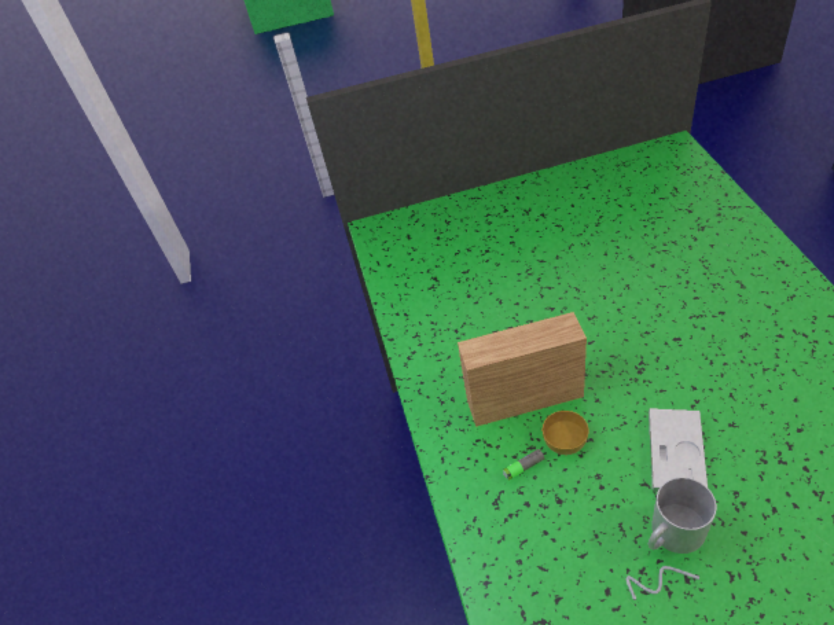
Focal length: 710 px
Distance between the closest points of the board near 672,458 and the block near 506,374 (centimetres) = 10.4
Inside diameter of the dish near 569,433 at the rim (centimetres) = 6.8
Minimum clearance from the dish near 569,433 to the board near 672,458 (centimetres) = 9.3
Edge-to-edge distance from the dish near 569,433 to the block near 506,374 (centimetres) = 2.9
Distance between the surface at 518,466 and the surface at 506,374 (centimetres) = 13.9
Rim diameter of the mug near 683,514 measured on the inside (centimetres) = 7.3
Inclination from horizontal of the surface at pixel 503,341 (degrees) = 0
